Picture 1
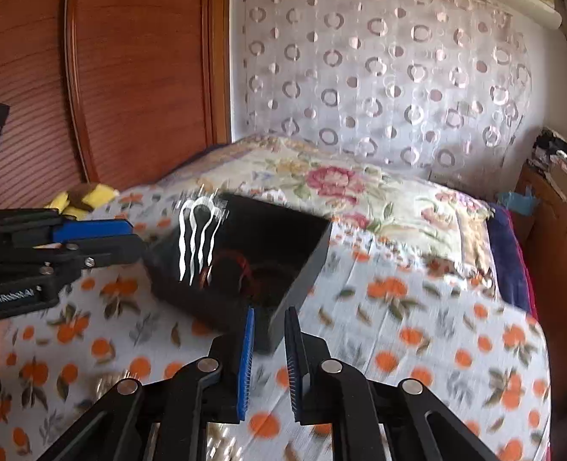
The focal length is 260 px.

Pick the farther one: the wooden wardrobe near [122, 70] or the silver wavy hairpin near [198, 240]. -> The wooden wardrobe
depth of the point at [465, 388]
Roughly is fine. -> 154 mm
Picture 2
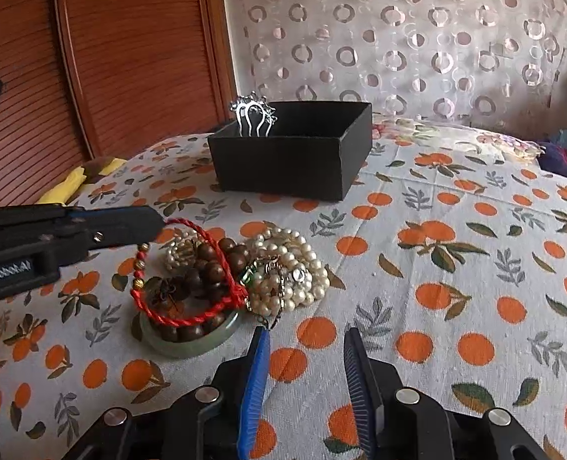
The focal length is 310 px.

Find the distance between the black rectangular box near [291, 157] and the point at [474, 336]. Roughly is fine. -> 187 mm
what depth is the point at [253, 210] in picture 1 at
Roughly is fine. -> 274 mm
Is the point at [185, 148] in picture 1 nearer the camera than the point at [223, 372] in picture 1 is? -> No
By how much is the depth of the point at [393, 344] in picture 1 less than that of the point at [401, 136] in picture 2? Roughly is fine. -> 895 mm
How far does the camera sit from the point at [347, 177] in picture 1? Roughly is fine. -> 1137 mm
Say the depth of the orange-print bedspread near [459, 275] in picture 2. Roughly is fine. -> 171 mm
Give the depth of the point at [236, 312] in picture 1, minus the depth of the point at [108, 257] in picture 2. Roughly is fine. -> -80 mm
